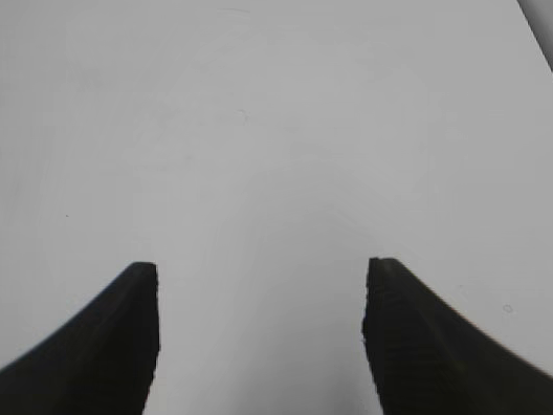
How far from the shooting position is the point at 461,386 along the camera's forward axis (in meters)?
0.07

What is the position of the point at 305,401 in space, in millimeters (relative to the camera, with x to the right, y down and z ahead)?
(19, 127, 344)

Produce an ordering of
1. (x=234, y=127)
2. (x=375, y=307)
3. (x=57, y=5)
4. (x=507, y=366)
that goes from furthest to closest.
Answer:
1. (x=57, y=5)
2. (x=234, y=127)
3. (x=375, y=307)
4. (x=507, y=366)

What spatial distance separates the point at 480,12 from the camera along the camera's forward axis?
58.8 cm

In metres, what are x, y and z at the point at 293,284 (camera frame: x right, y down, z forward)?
(0.013, 0.058, 0.390)

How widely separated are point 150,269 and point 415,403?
5.9cm

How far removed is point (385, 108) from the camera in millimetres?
497

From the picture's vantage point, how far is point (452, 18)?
1.902ft

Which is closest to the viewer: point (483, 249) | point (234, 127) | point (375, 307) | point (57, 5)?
point (375, 307)

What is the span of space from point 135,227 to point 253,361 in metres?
0.14

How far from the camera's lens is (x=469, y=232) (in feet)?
1.38

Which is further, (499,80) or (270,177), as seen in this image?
(499,80)

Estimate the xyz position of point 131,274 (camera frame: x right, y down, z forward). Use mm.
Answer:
(-31, 14, 108)

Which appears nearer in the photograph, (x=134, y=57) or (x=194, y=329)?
(x=194, y=329)

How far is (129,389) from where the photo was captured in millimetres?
99

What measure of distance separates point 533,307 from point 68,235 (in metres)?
0.36

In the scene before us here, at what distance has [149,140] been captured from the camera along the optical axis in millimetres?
463

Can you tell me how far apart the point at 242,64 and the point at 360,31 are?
140mm

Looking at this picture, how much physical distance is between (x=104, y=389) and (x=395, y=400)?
5.5cm

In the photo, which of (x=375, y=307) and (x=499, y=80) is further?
(x=499, y=80)

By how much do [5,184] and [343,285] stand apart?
29.0 centimetres

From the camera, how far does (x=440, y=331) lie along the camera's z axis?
0.286 ft

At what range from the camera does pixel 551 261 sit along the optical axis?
1.345 feet
